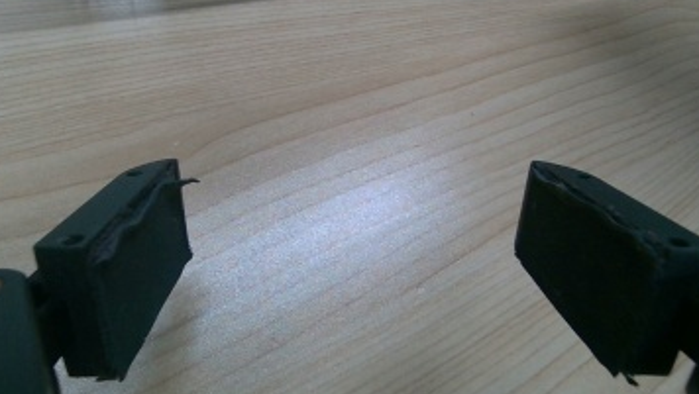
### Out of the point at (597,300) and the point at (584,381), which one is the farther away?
The point at (584,381).

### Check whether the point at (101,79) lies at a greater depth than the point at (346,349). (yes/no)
Yes.

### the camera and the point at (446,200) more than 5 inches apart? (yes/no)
Yes.

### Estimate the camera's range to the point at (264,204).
~5.4 inches.

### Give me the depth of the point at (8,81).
~5.2 inches.

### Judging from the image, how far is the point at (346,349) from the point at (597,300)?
~2.7 inches.

